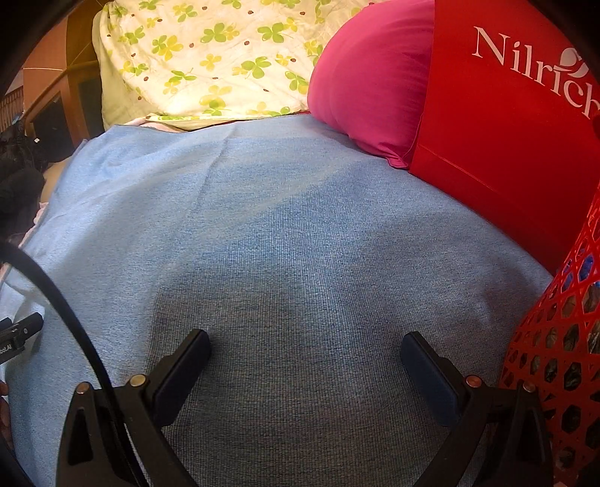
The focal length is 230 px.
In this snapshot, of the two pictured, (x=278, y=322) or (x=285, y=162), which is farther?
(x=285, y=162)

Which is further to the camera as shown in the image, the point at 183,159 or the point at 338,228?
the point at 183,159

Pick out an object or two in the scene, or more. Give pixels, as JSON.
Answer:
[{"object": "red mesh basket", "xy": [555, 337]}]

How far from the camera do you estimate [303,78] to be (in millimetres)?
543

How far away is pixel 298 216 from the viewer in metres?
0.171

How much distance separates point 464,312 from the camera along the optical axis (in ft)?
0.385

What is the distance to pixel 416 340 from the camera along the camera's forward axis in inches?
3.55

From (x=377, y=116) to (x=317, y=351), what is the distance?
0.270 m

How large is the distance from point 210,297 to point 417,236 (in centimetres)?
15.3

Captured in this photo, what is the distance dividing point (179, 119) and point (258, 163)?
1.502ft

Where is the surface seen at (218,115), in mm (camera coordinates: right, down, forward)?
(-243, -420, 521)

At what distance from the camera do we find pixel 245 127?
0.395 metres

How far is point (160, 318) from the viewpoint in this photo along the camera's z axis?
0.115 m

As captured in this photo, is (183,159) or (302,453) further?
(183,159)

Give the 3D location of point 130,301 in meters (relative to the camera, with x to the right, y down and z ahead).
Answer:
(-0.118, 0.025, 0.122)

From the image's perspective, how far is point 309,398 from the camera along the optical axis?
0.299ft

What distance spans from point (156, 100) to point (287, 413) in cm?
83.9

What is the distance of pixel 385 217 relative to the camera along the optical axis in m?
0.177
